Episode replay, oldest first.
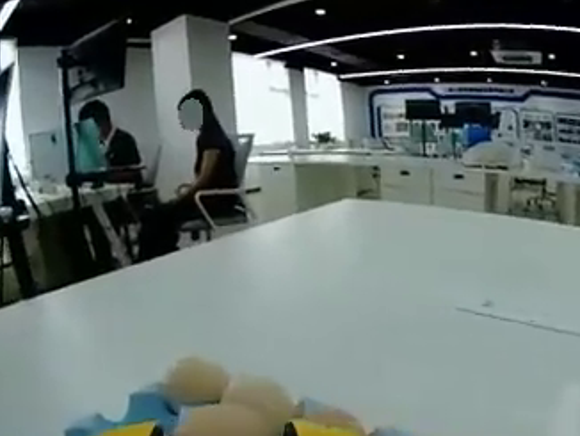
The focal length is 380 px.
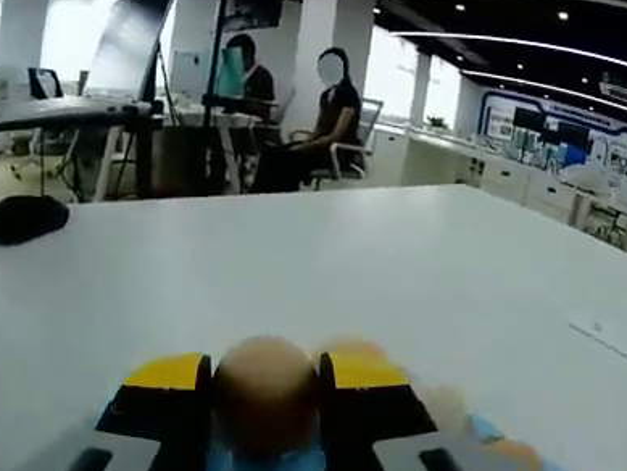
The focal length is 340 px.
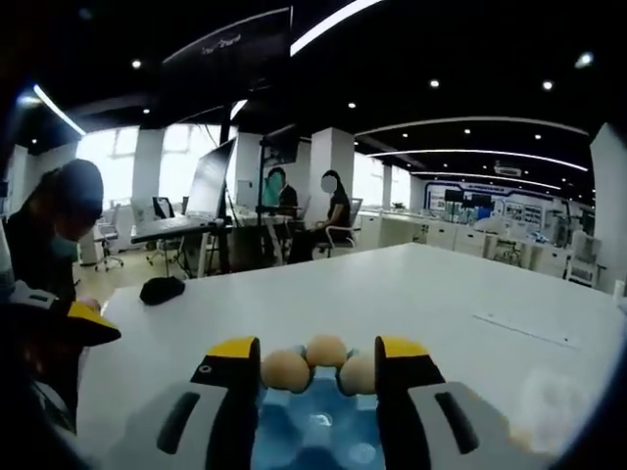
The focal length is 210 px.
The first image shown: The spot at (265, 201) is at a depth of 12 ft.
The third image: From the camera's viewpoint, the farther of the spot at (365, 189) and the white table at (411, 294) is the spot at (365, 189).
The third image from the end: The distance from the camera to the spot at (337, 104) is 21 ft.
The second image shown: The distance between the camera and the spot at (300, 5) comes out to 15 ft.
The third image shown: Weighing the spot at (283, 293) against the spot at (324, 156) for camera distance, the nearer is the spot at (283, 293).
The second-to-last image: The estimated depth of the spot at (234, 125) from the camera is 6 ft.
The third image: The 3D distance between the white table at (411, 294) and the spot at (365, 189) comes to 19 ft.
